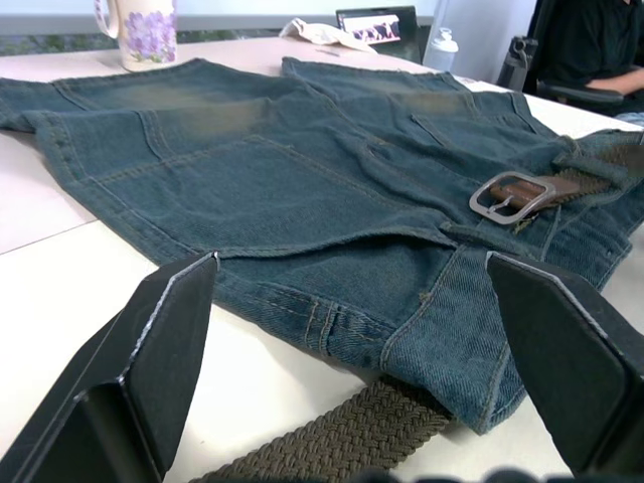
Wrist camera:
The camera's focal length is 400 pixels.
Query: Is distance camera to the spot at <573, 330> smaller than 200 millimeters?
[A] No
[B] Yes
Result: B
Query: Looking at this photo, is the mug at <136, 29> or the spot at <619, 152> farther from where the picture was taken?
[A] the spot at <619, 152>
[B] the mug at <136, 29>
Result: B
Query: In this photo, does the spot at <373, 319> lie less than 420 millimeters from the point the shot was taken from?
[A] No
[B] Yes
Result: B
Query: what depth is the spot at <147, 383> at
[A] 64 millimeters
[B] 42 millimeters
Result: A
Query: I need to know: is the spot at <44, 276> nearer the camera than the spot at <205, 426> is?
[A] Yes
[B] No
Result: B
Query: I want to know how far the spot at <463, 126> is from the camera.
[A] 432 millimeters
[B] 142 millimeters
[C] 82 millimeters
[D] 248 millimeters
Result: A
Query: I'd like to know the distance between the mug at <136, 29> and the spot at <44, 276>.
[A] 502 millimeters
[B] 350 millimeters
Result: B
